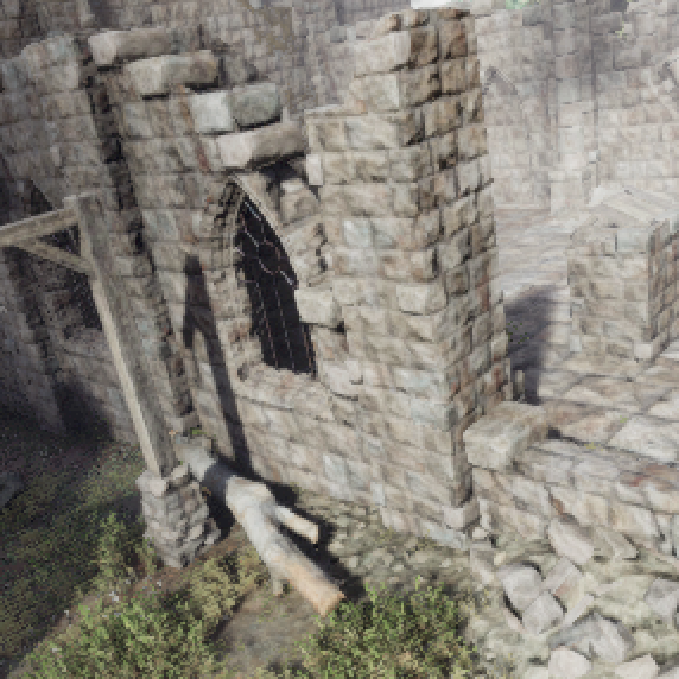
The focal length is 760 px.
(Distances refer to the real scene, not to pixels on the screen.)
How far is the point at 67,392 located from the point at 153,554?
6.76m

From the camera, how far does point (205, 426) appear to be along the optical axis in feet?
40.3

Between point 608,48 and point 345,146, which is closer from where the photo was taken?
point 345,146

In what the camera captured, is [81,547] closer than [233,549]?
No

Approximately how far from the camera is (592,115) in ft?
67.2

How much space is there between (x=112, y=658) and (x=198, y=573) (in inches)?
61.8

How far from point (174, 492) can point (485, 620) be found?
4336 mm

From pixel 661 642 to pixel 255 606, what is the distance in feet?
14.5

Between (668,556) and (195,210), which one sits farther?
(195,210)

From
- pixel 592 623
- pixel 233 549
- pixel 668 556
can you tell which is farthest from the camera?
pixel 233 549

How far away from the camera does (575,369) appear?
39.5ft

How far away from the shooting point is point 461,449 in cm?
834

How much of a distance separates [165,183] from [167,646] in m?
5.96

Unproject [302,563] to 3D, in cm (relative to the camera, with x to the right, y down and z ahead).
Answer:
(-40, 252, 842)

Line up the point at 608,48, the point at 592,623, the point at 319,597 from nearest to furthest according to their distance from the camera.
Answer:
the point at 592,623 → the point at 319,597 → the point at 608,48

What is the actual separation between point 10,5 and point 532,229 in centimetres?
1454

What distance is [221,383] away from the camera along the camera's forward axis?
37.6ft

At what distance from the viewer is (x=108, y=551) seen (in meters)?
9.98

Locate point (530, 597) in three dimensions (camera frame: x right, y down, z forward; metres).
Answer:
(1.85, 2.50, 7.20)

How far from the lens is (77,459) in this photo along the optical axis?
1458 cm

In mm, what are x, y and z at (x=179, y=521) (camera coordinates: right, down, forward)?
(-2059, 2360, 9802)

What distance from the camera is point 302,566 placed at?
330 inches

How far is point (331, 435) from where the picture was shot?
33.2 feet
